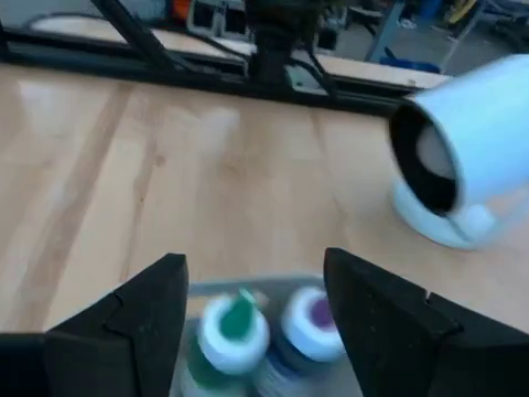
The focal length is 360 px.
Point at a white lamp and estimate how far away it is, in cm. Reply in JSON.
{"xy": [482, 130], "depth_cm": 25.3}
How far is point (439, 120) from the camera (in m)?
0.260
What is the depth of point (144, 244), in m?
0.289
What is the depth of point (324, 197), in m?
0.360
